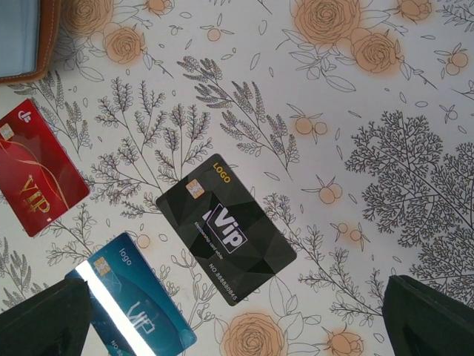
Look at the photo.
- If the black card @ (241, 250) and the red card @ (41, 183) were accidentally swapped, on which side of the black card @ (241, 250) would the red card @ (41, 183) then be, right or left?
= right
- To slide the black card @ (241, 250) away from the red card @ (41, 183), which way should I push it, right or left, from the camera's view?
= right
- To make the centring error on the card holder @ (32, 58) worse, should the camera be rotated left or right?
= right
